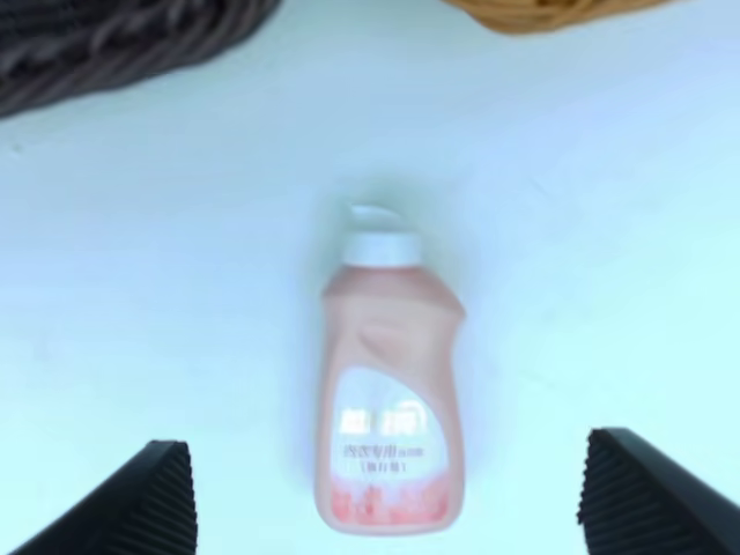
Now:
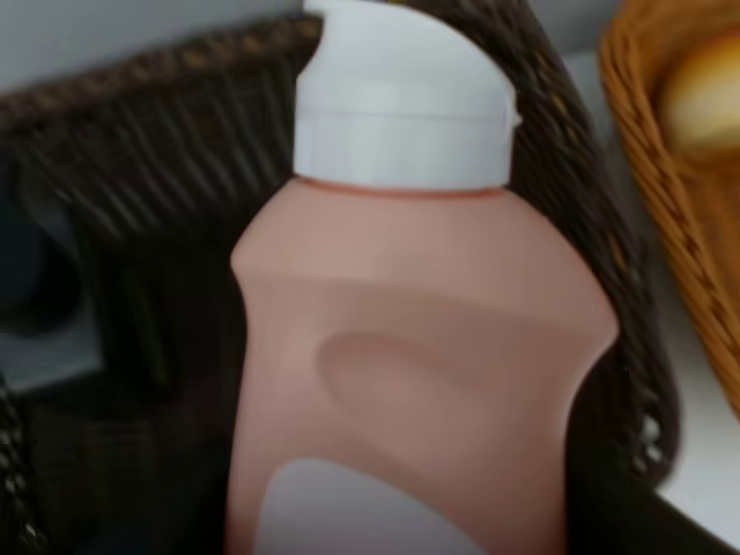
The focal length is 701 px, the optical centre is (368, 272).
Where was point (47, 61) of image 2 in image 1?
out of view
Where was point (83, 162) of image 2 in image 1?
out of view
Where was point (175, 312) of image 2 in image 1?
out of view
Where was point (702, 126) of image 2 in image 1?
out of view
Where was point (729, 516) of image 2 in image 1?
[498, 162]
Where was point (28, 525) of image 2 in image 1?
out of view
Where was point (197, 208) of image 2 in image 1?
out of view
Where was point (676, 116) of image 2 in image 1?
out of view
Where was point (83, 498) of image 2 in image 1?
out of view
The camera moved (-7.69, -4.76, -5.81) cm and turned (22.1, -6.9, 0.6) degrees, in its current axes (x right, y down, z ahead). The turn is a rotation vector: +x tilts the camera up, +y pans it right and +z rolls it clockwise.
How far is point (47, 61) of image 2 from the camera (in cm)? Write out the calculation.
Match in image 1: out of view, so can't triangulate
Depth ≈ 39.7 cm
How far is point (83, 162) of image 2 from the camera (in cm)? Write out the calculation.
Match in image 1: out of view, so can't triangulate
Depth ≈ 32.4 cm
